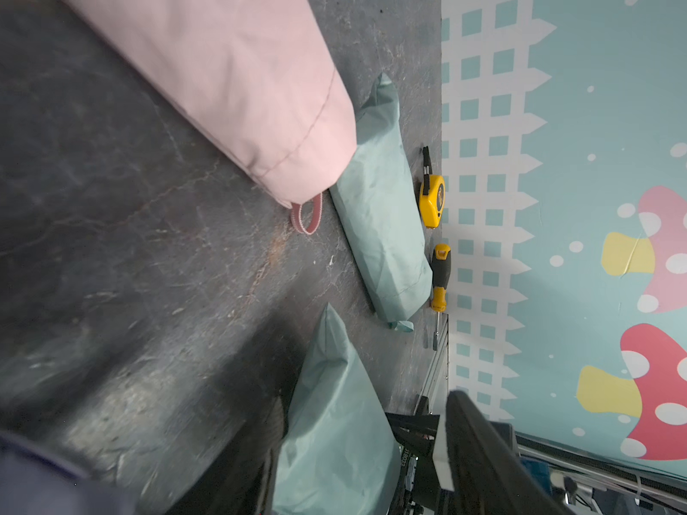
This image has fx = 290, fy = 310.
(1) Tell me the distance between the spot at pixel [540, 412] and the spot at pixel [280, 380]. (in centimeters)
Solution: 70.7 centimeters
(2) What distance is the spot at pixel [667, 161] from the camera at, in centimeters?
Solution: I'd estimate 38.4 centimeters.
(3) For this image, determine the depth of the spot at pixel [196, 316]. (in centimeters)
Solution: Somewhere near 11.9 centimeters.
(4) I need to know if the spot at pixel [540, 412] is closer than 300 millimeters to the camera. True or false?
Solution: False.
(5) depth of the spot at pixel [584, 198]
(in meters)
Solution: That's 0.449 meters.
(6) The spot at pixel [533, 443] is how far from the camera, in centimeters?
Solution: Roughly 64.3 centimeters.
